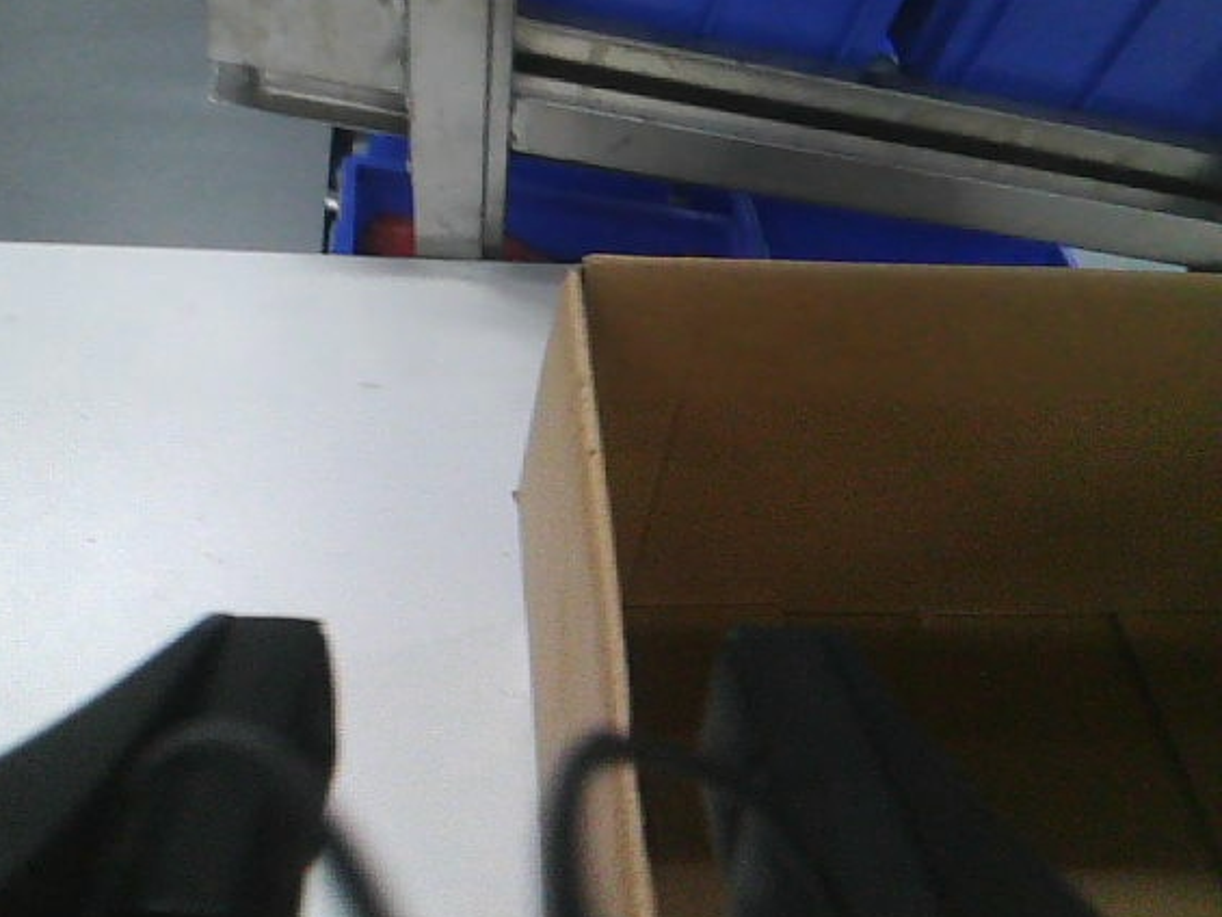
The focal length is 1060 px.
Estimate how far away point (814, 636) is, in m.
0.104
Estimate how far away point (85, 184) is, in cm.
182.9
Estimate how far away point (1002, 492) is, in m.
0.471
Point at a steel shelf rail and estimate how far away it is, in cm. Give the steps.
Position in the image: (479, 81)
Opposite edges: (336, 124), (1149, 137)
Apparent span = sqrt((1149 - 336)^2 + (137 - 124)^2) = 813 px
Physical span ≈ 54.3 cm
Depth = focal length * physical span / apparent span = 1060 * 54.3 / 813 = 70.8 cm
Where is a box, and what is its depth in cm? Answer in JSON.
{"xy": [946, 461], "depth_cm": 45.2}
